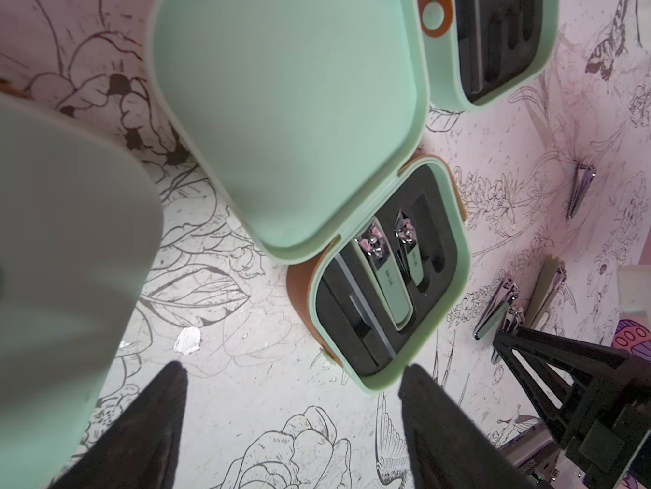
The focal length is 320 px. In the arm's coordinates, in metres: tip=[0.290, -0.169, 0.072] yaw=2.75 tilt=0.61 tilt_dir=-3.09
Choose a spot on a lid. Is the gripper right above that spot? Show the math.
Lid: at (288, 73)
Where the gripper would land: (224, 294)
Error right in the picture ~ 0.017 m
Error up in the picture ~ 0.085 m
Picture right, in the arm's axes = (cos(yaw), sin(yaw)) = (cos(2.75), sin(2.75)) = (-0.924, 0.382)
Picture up, in the arm's axes = (-sin(yaw), cos(yaw)) = (-0.382, -0.924)
Move = error right * picture right + error up * picture up = 0.017 * (-0.924, 0.382) + 0.085 * (-0.382, -0.924) = (-0.048, -0.072) m
New position = tip + move = (0.290, -0.169) + (-0.048, -0.072) = (0.242, -0.241) m
Length of the move = sqrt((-0.048)**2 + (-0.072)**2) = 0.087 m
Lined up (within 0.02 m)? 0.087 >= 0.02, so no
